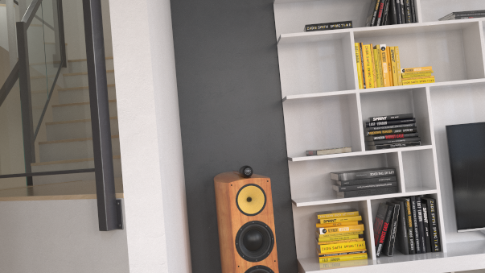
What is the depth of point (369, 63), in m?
4.18
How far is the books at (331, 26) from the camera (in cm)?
418.1
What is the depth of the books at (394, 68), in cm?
420.3
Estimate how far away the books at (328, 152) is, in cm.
413.6
